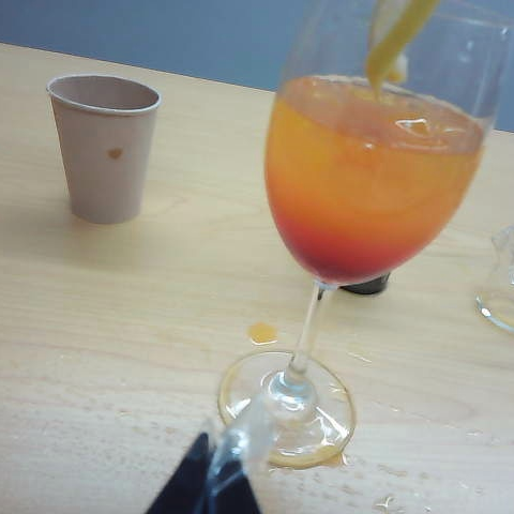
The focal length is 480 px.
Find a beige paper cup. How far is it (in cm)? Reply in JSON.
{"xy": [105, 115], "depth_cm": 31.7}
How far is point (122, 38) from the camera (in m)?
0.70
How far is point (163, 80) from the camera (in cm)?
69.0
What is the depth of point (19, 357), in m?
0.26
